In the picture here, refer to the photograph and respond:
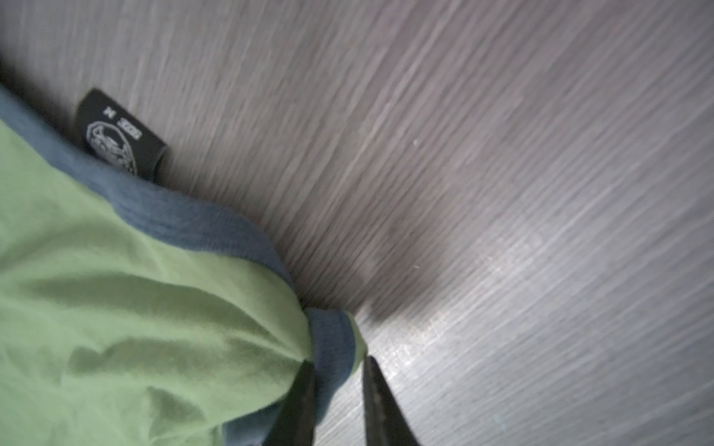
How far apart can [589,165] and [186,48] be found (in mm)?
140

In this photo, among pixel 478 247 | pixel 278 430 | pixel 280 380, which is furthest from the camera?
pixel 280 380

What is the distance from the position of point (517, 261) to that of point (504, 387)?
0.052 m

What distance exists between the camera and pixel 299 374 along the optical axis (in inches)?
3.41

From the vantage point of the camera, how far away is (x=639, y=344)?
8.4 cm

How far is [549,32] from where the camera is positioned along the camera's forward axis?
0.222 feet

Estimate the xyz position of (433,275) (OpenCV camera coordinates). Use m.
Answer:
(0.032, 0.018, 0.095)

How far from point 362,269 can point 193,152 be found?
84 mm

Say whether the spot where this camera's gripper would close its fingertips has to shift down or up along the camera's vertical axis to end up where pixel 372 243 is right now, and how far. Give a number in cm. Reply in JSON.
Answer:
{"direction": "up", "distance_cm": 4.3}

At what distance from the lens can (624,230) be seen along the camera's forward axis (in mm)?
76

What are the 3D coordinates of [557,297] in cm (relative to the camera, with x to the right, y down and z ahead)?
(7.2, 2.4, 8.7)

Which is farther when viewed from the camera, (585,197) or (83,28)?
(83,28)

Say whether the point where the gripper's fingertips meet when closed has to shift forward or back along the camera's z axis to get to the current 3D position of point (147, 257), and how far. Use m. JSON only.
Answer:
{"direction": "forward", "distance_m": 0.020}

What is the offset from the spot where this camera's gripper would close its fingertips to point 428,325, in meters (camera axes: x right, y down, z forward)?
(0.032, -0.012, 0.007)

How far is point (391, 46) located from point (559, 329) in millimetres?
108

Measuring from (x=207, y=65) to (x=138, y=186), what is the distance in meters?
0.055

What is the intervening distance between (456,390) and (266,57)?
144 mm

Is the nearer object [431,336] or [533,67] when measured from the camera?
[533,67]

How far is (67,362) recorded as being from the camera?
0.497ft

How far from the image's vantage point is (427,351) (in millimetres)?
105

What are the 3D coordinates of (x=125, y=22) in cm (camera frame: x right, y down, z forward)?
(-8.5, -7.2, 9.5)

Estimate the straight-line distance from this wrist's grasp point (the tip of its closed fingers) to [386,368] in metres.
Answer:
0.027

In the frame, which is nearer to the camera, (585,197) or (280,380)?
(585,197)

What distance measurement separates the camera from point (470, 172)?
82 millimetres

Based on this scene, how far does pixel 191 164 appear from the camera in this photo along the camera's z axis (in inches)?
4.18

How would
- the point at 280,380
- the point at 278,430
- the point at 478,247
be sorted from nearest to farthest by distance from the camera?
the point at 278,430 < the point at 478,247 < the point at 280,380

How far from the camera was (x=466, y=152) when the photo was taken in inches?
3.18
